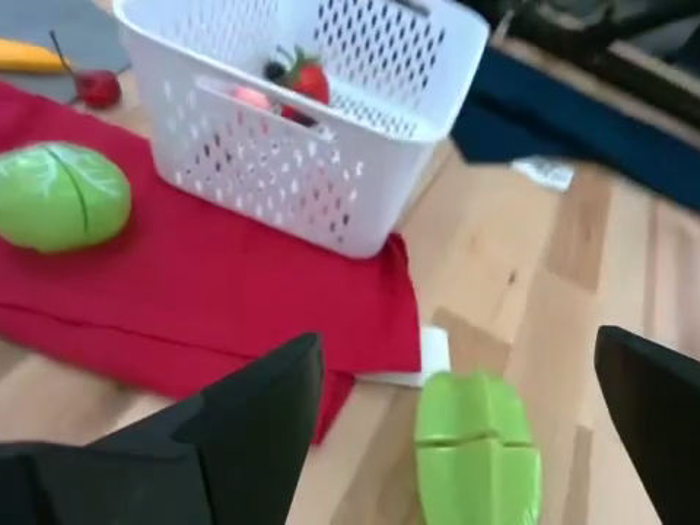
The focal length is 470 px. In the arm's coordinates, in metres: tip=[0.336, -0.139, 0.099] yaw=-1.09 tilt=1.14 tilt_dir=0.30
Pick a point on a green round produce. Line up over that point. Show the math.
Green round produce: pixel (51, 190)
Going straight down, the gripper lands at: (343, 492)
Gap right in the picture ≈ -0.134 m
Gap up in the picture ≈ 0.085 m
Picture right, in the arm's axes = (cos(yaw), sin(yaw)) = (cos(-1.09), sin(-1.09)) = (0.462, -0.887)
Picture up, in the arm's axes = (-sin(yaw), cos(yaw)) = (0.887, 0.462)
Move = gap right × picture right + gap up × picture up = -0.134 × (0.462, -0.887) + 0.085 × (0.887, 0.462) = (0.013, 0.158) m
Goal = tip + move = (0.336, -0.139) + (0.013, 0.158) = (0.349, 0.019) m
Distance to move = √(0.013² + 0.158²) = 0.159 m
Already lined up (within 0.02 m)? 0.159 ≥ 0.02, so no
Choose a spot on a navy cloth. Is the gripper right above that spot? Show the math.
Navy cloth: pixel (528, 117)
Going straight down, the gripper lands at: (343, 492)
Gap right in the picture ≈ 0.126 m
Gap up in the picture ≈ 0.318 m
Picture right, in the arm's axes = (cos(yaw), sin(yaw)) = (cos(-1.09), sin(-1.09)) = (0.462, -0.887)
Picture up, in the arm's axes = (-sin(yaw), cos(yaw)) = (0.887, 0.462)
Move = gap right × picture right + gap up × picture up = 0.126 × (0.462, -0.887) + 0.318 × (0.887, 0.462) = (0.340, 0.035) m
Goal = tip + move = (0.336, -0.139) + (0.340, 0.035) = (0.676, -0.104) m
Distance to move = √(0.340² + 0.035²) = 0.342 m
Lined up (within 0.02 m)? 0.342 ≥ 0.02, so no
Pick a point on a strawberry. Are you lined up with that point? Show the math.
Strawberry: pixel (304, 79)
Going straight down, the gripper lands at: (343, 492)
Gap right in the picture ≈ -0.060 m
Gap up in the picture ≈ 0.242 m
Picture right, in the arm's axes = (cos(yaw), sin(yaw)) = (cos(-1.09), sin(-1.09)) = (0.462, -0.887)
Picture up, in the arm's axes = (-sin(yaw), cos(yaw)) = (0.887, 0.462)
Move = gap right × picture right + gap up × picture up = -0.060 × (0.462, -0.887) + 0.242 × (0.887, 0.462) = (0.187, 0.165) m
Goal = tip + move = (0.336, -0.139) + (0.187, 0.165) = (0.523, 0.026) m
Distance to move = √(0.187² + 0.165²) = 0.249 m
Lined up (within 0.02 m)? 0.249 ≥ 0.02, so no
